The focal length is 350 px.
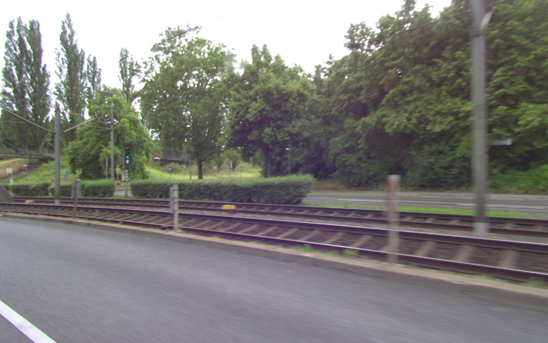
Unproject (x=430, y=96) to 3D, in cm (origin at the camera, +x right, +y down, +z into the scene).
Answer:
(988, -458, 2230)

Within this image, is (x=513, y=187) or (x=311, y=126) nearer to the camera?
(x=513, y=187)

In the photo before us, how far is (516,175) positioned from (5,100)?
265 feet

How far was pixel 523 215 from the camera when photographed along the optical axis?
34.2 ft

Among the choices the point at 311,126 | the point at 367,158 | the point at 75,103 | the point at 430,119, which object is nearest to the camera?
the point at 430,119

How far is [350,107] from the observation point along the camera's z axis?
28280 mm

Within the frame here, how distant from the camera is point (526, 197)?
17708 mm

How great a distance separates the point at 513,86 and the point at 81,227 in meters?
22.6

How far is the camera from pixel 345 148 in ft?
90.4

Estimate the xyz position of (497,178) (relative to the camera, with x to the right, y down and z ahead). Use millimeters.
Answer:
(12697, 380, 20227)

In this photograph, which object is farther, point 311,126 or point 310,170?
point 310,170

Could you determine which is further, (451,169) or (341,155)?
(341,155)

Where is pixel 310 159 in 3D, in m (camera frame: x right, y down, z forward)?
(4.03, -1.28, 39.16)

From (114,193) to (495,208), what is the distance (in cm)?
2299

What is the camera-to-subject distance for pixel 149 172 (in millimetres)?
66675

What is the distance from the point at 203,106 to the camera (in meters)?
32.0

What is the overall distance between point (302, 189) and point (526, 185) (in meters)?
13.1

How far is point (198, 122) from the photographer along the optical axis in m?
35.8

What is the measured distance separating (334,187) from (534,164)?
44.9 ft

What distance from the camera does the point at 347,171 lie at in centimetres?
2742

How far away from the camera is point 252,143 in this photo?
3036 cm

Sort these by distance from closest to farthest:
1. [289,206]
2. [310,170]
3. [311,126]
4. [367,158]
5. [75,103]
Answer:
[289,206]
[367,158]
[311,126]
[310,170]
[75,103]

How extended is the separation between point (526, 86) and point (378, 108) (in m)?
8.86
